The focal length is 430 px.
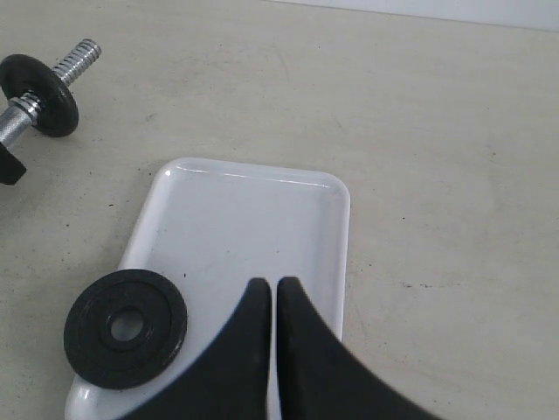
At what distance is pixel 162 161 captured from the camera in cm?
45.9

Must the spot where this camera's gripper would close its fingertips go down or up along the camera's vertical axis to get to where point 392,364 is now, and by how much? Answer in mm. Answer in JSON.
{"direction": "down", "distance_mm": 102}

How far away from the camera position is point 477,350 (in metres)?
0.341

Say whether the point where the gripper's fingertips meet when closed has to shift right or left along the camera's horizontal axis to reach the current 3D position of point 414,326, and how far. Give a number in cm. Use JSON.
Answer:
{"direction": "right", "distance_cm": 11.1}

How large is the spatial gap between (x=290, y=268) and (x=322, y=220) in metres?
0.057

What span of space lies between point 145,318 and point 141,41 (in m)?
0.380

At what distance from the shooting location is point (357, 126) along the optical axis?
475 millimetres

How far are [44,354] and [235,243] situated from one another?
0.178 m

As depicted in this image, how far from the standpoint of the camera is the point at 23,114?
1.309 ft

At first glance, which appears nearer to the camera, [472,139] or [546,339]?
[546,339]

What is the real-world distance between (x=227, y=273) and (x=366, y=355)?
0.442 ft

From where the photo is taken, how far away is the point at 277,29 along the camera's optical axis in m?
0.575

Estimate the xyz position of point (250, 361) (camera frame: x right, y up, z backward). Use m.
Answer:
(-0.005, -0.030, -0.076)

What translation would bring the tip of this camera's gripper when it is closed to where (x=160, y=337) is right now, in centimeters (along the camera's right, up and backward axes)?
(-9.2, -8.3, -22.0)

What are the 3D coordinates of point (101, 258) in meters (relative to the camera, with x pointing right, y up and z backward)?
(-0.162, -0.062, -0.399)

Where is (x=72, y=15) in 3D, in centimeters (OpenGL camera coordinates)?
(-28.9, 24.7, -61.0)

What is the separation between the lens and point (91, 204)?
43.3 centimetres

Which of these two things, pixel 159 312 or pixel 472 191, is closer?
pixel 159 312

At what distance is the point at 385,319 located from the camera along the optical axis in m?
0.356

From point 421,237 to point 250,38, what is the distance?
0.341 metres

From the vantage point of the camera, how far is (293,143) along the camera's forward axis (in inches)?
18.30

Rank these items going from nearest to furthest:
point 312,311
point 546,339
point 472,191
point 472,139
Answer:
point 312,311, point 546,339, point 472,191, point 472,139

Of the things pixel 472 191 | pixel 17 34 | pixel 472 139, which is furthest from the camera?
pixel 17 34

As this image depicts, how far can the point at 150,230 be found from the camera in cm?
40.9

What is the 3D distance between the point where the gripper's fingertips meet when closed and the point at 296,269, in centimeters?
26.7

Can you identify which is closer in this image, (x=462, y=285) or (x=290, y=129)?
(x=462, y=285)

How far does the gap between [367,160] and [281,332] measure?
375mm
